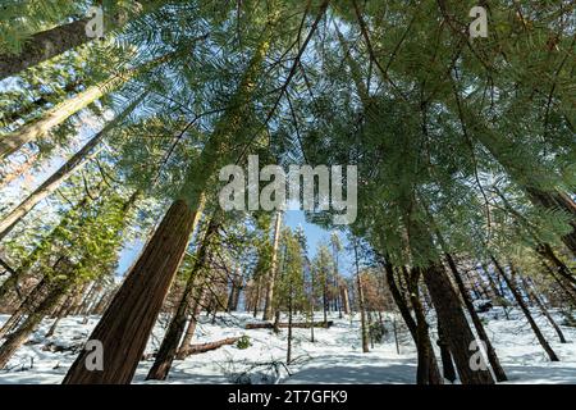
If you measured straight from the spot at pixel x=179, y=131 to the tall tree trunk @ x=138, y=301 with a ruler, what would you get? In m, please. Return JSON.
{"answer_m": 2.0}
If you measured straight from the spot at pixel x=405, y=126 to the spot at pixel x=479, y=12 with a ruler, what would you get? In m, please. Return JSON.
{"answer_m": 1.1}
Taking 2 meters as the threshold, is the tall tree trunk @ x=138, y=301 beyond it from the camera? Return JSON.
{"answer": true}
The spot at pixel x=179, y=131 or the spot at pixel x=479, y=12: which one is farther away from the camera? Return JSON.
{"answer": "spot at pixel x=179, y=131"}
How far is the spot at pixel x=405, y=126 from me, looking through this camera? In m, please. Return JSON.
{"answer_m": 3.5}
Camera-to-spot at pixel x=328, y=183 range? In m, please. Return JSON.
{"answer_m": 3.9}
